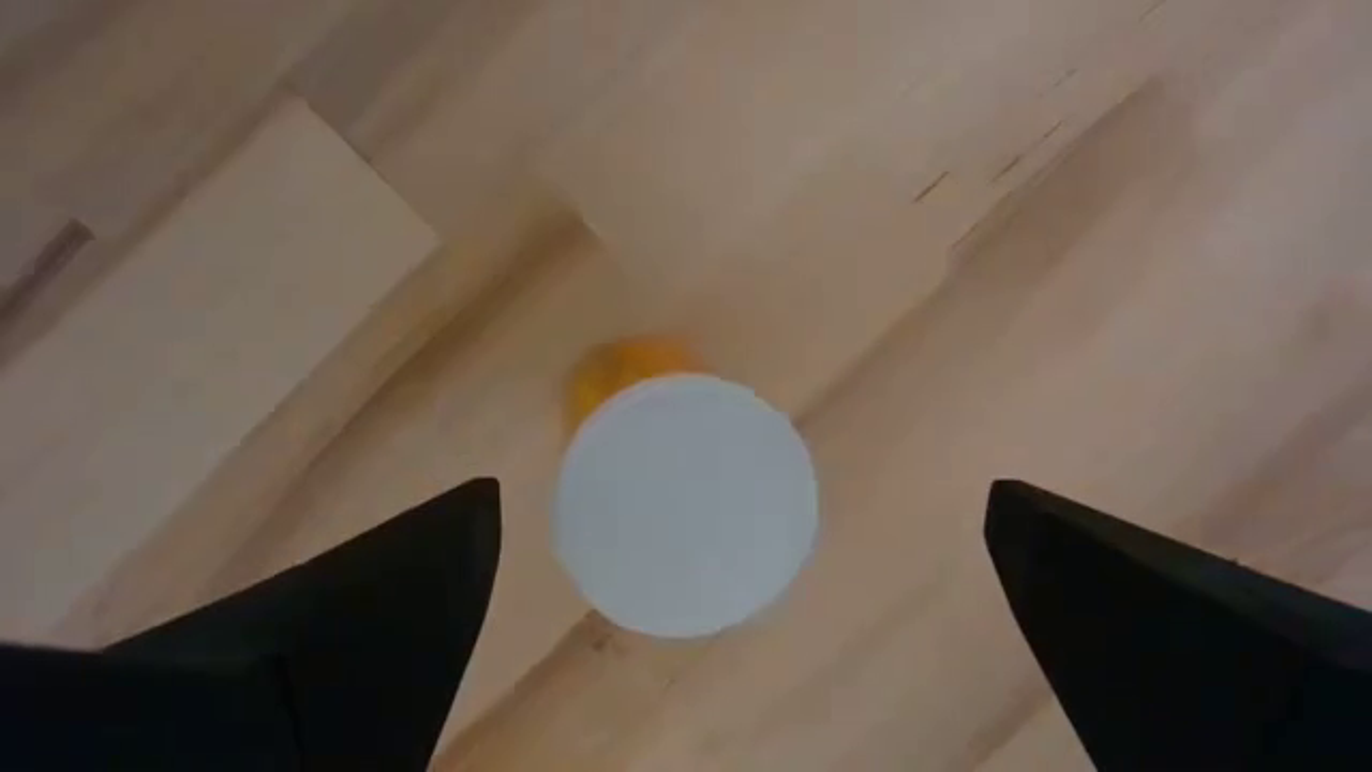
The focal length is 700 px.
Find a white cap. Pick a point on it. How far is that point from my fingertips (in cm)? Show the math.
Where the fingertips would meet: pixel (754, 514), depth: about 11.0 cm
White cap: pixel (689, 496), depth: about 11.3 cm
Forward = object depth - fingertip depth = 11.3 - 11.0 = 0.3 cm
Right of the fingertips: about -1.0 cm
Down from the fingertips: about -0.2 cm
Straight-line distance = sqrt(forward^2 + right^2 + down^2) = sqrt(0.3^2 + (-1.0)^2 + (-0.2)^2) = 1.1 cm
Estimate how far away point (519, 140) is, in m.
0.156
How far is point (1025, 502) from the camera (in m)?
0.095
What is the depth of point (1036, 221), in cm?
18.5
